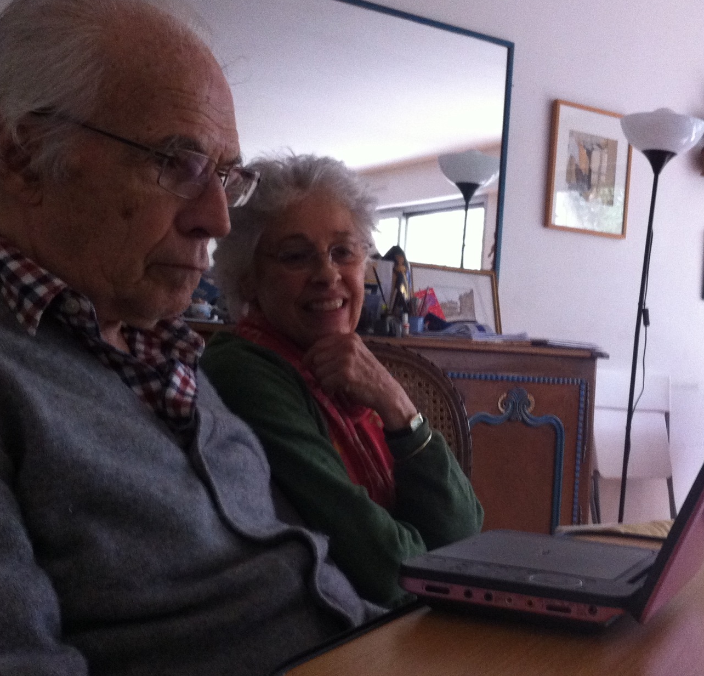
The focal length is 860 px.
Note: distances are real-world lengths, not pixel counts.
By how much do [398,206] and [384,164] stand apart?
0.56ft

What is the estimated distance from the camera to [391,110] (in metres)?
3.14

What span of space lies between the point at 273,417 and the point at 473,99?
94.5 inches

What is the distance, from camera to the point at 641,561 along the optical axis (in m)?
0.85

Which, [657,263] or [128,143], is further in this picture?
[657,263]

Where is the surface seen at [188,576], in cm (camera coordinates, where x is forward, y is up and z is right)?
(87, -24, -17)

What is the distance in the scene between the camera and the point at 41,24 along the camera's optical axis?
3.11ft

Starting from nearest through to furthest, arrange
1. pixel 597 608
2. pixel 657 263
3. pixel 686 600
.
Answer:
pixel 597 608 < pixel 686 600 < pixel 657 263

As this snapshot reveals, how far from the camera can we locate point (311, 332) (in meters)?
1.49

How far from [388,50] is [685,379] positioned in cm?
212

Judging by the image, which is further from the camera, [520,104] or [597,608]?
[520,104]

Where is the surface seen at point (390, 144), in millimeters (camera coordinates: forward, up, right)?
(3087, 690, 136)

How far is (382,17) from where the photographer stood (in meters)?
3.11

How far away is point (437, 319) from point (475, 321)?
352mm

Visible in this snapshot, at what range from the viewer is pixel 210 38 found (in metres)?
1.13

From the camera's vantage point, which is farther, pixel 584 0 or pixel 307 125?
pixel 584 0

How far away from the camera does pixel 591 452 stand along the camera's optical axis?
9.50 feet

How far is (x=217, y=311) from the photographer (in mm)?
2435

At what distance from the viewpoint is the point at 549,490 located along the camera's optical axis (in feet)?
9.08

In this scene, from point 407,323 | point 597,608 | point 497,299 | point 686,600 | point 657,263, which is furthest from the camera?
point 657,263

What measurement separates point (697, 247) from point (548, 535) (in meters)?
3.49

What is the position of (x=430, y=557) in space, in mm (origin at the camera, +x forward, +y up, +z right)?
(796, -202, 72)

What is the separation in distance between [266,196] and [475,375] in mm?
1337
